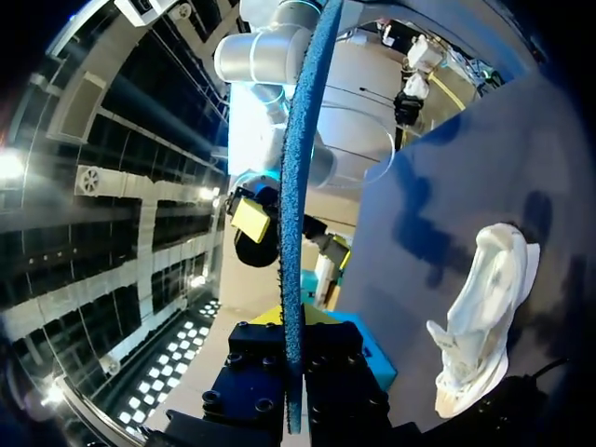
Query: Is the surface at (150,327) nearer to the camera than the surface at (382,386), or the other way round? Tell me briefly.
Result: the surface at (382,386)
Query: Guess how far the surface at (453,248) is from the lens. A rough figure will do. Tell me briefly.
Result: About 1 foot from the camera.
Query: Range to the surface at (145,115)? A rough figure will do. Answer in a sentence.
Result: I'd say 10 feet.
Query: Which of these two is further from the camera: the surface at (190,222), the surface at (170,223)? Answer in a sentence.
Result: The surface at (190,222) is the farther one.
Query: Find the depth of the surface at (328,97). A rough figure will do. Tell me briefly.
Result: 6 feet or so.
Query: Now find how far the surface at (150,327) is from the surface at (190,222). A rough figure will do. Tell me briefly.
Result: 13 feet
